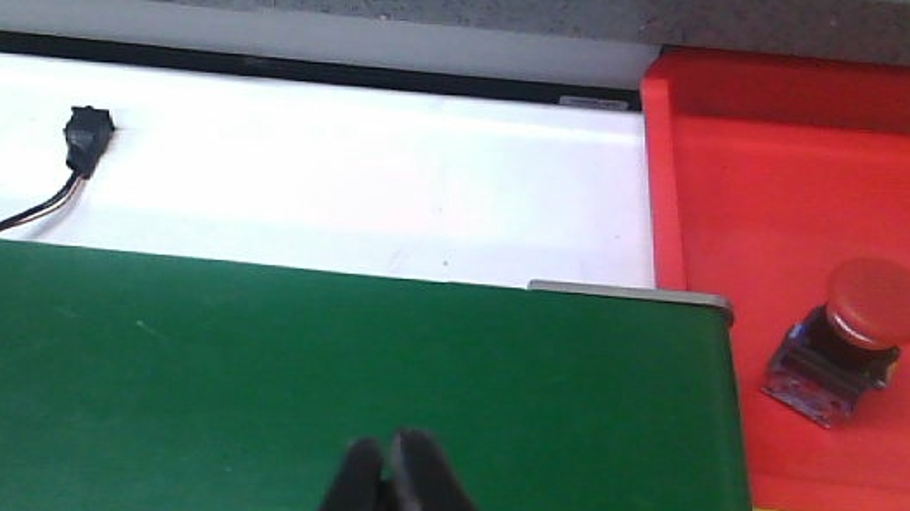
Question: Suppose a robot must pull the red button at column 881, row 307, not push it, so it lines up with the image centre. Which side of the red button at column 881, row 307 should the gripper hold, right or left?
Answer: left

Question: If the image were rotated by four quarter turns, would the red tray at column 793, row 168 sit on the right or left?
Answer: right

